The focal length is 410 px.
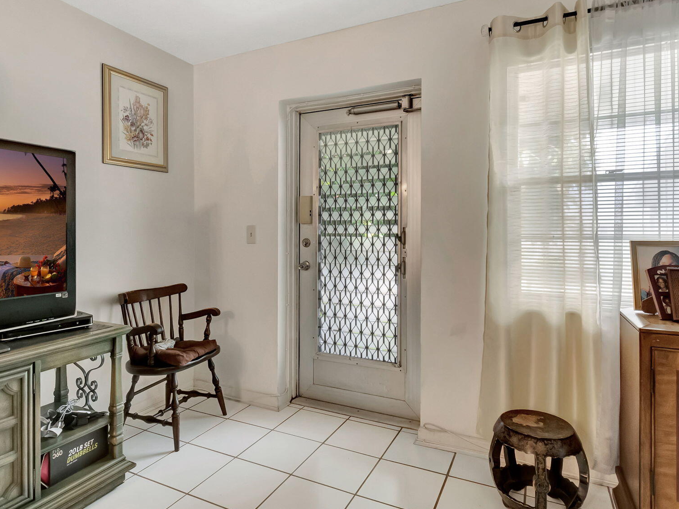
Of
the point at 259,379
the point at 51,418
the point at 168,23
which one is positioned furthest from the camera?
the point at 259,379

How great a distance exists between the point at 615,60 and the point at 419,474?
2.30 metres

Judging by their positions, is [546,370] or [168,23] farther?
[168,23]

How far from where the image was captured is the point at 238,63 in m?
3.09

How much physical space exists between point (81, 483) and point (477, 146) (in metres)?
2.63

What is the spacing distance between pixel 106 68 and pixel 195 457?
8.01 ft

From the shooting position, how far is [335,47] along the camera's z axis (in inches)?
109

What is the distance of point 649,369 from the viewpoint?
1.65 meters

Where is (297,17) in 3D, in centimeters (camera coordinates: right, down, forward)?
(-27, -150, 256)

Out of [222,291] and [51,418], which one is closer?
[51,418]

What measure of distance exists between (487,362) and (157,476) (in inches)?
72.5

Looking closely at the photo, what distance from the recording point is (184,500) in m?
1.99

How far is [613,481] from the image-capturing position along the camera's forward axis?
2.12m

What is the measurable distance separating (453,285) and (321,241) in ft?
3.48

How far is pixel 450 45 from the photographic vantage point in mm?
2406

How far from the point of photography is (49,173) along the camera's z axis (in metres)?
2.03

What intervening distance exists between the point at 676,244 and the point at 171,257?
9.95ft

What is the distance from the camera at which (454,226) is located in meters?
2.44

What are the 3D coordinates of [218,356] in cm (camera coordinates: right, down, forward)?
(-97, 81, 330)

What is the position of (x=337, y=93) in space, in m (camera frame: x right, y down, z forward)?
(-0.02, -1.10, 2.79)

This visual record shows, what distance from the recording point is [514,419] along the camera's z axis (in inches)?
76.6

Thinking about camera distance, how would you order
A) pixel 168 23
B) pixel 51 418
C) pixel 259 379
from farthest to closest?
pixel 259 379
pixel 168 23
pixel 51 418

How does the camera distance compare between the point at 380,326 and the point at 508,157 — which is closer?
the point at 508,157
